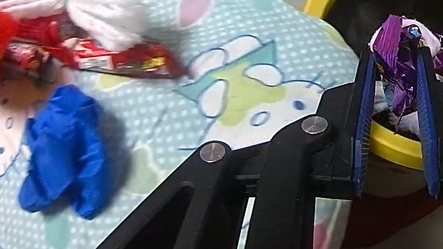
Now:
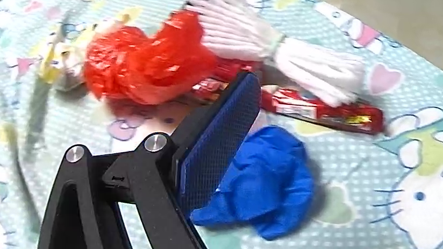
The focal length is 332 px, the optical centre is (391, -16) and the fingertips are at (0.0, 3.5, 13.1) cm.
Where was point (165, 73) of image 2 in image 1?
out of view
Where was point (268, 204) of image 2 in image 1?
[64, 178]
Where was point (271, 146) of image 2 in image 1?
[58, 110]
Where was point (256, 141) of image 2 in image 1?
[47, 106]
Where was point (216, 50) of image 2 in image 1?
[18, 12]
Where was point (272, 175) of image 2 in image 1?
[61, 144]
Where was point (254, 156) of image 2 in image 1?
[44, 124]
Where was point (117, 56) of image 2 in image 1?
out of view
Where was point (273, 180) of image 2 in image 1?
[63, 150]
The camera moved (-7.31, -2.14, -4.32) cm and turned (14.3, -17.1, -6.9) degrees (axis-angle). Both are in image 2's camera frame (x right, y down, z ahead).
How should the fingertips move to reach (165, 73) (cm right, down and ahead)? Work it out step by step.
In image 1: out of view, so can't triangulate
Estimated depth ~ 15.0 cm
Right of the camera ~ -12.7 cm
Down from the camera ~ 5.0 cm
From the fingertips = (right, down, depth) - fingertips = (-12.7, 5.0, 15.0) - (0.0, 3.5, 13.1) = (-12.7, 1.5, 1.9) cm
Between the fingers? no
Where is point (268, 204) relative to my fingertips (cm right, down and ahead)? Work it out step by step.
In image 1: (64, 178)
Lens distortion: too large to triangulate
Estimated depth ~ 13.6 cm
Right of the camera ~ -6.4 cm
Down from the camera ~ 11.5 cm
From the fingertips = (right, down, depth) - fingertips = (-6.4, 11.5, 13.6) - (0.0, 3.5, 13.1) = (-6.4, 8.0, 0.5) cm
Between the fingers? no
